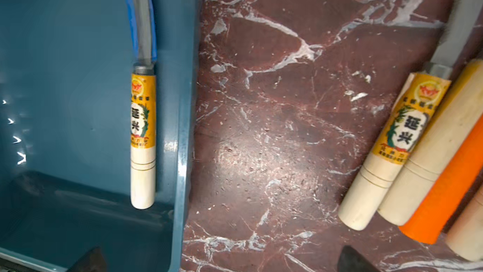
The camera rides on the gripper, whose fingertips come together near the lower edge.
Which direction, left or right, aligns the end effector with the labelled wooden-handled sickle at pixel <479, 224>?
right
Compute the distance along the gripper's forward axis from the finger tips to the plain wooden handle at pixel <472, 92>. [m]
0.092 metres
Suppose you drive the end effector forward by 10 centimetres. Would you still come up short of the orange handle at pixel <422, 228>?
nope
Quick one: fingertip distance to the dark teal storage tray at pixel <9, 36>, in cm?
28.8 centimetres
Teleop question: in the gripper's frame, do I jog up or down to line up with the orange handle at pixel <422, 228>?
down
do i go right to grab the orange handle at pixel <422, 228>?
yep
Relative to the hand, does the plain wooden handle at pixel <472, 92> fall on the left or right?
right
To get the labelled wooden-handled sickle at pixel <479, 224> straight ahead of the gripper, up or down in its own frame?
down
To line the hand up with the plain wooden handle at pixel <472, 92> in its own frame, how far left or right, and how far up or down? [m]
0.170 metres to the right and 0.032 metres up
